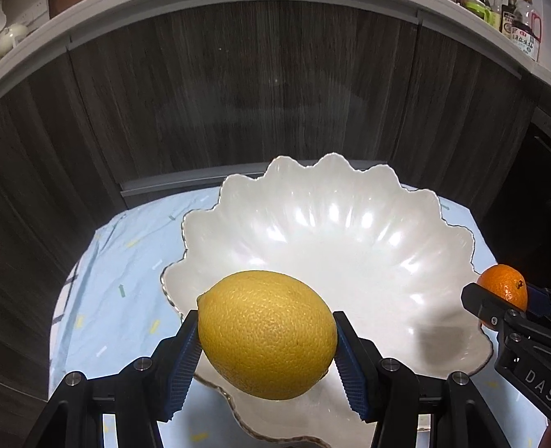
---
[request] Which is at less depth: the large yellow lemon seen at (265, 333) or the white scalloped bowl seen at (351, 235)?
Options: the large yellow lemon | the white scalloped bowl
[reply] the large yellow lemon
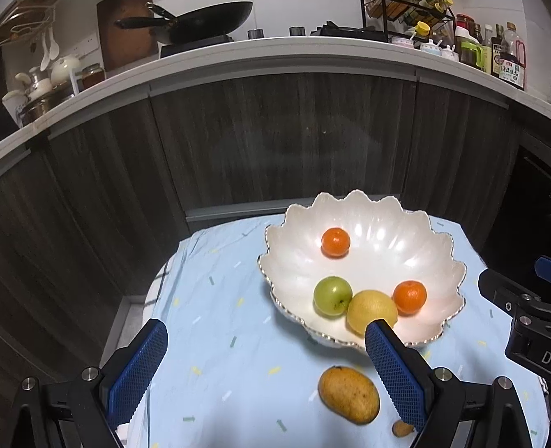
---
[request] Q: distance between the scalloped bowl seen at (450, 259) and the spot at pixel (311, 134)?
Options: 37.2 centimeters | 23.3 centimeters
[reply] 37.2 centimeters
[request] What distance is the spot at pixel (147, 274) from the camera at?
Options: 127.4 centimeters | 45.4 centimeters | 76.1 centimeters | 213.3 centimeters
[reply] 76.1 centimeters
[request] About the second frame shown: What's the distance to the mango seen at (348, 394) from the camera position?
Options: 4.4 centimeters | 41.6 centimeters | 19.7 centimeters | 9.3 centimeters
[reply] 19.7 centimeters
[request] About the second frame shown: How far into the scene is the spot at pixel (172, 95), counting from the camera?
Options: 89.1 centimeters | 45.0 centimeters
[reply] 45.0 centimeters
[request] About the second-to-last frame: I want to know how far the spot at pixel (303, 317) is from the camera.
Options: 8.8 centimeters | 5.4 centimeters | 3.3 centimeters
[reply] 8.8 centimeters
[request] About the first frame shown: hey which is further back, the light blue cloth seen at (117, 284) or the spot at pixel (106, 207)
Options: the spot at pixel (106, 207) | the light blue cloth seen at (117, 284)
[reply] the spot at pixel (106, 207)
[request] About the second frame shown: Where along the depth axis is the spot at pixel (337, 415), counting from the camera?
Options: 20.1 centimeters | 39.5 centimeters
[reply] 20.1 centimeters
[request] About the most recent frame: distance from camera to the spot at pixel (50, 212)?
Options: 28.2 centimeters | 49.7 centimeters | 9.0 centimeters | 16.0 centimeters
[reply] 49.7 centimeters
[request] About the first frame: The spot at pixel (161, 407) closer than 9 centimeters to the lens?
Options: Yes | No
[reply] Yes
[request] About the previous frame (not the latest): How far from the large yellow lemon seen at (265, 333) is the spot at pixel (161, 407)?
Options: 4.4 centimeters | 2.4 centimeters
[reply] 4.4 centimeters
